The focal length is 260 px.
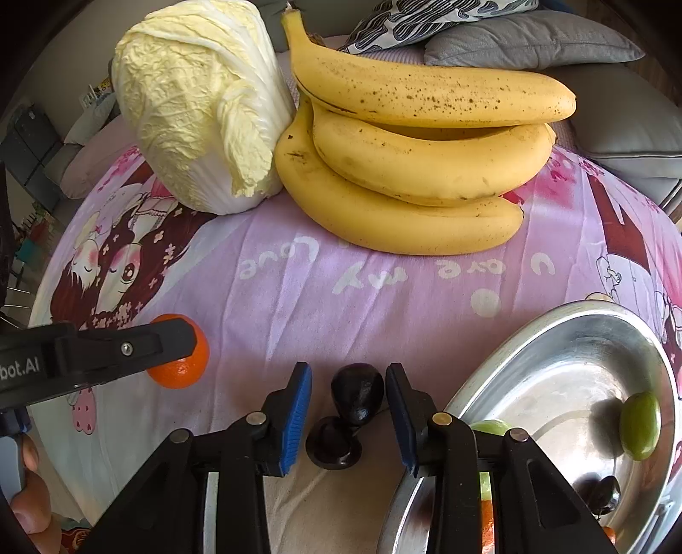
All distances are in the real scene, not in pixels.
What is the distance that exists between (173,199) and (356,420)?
27.4cm

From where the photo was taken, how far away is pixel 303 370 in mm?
114

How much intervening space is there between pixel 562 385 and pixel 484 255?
3.96 inches

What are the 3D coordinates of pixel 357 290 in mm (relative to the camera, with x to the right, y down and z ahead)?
(7, -6, 157)

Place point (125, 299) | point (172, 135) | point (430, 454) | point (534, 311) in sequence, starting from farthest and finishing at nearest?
point (125, 299)
point (534, 311)
point (172, 135)
point (430, 454)

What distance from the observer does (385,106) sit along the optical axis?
10.4 centimetres

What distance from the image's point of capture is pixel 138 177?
10.28 inches

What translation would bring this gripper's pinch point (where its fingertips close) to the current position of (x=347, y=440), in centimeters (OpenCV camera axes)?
(0.0, 3.0, -1.6)

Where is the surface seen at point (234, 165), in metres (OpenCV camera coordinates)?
(-0.051, -0.062, 0.102)

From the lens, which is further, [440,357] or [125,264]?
[125,264]

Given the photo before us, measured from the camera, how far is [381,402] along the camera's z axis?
0.129 metres

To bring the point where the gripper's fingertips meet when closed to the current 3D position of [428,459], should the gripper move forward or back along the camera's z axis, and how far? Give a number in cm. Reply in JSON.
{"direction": "back", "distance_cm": 6.1}

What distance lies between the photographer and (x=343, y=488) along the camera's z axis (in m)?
0.113

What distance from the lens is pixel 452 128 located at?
0.121 metres

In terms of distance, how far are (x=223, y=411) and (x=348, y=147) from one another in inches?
6.59

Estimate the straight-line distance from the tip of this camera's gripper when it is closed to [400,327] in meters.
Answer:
0.039

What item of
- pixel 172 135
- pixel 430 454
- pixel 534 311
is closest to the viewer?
pixel 430 454

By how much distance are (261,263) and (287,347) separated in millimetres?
61

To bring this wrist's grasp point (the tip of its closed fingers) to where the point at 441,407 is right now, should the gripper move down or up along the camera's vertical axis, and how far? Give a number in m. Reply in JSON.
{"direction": "down", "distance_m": 0.019}

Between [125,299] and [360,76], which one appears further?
[125,299]

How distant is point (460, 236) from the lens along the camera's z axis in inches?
5.75

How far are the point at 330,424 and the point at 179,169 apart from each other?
0.541 ft

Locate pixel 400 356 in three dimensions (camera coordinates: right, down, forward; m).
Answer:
(0.029, 0.030, 0.137)

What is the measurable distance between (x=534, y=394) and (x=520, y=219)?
118mm

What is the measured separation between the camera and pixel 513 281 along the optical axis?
14.3 cm

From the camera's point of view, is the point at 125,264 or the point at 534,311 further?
the point at 125,264

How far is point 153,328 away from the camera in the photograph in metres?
0.093
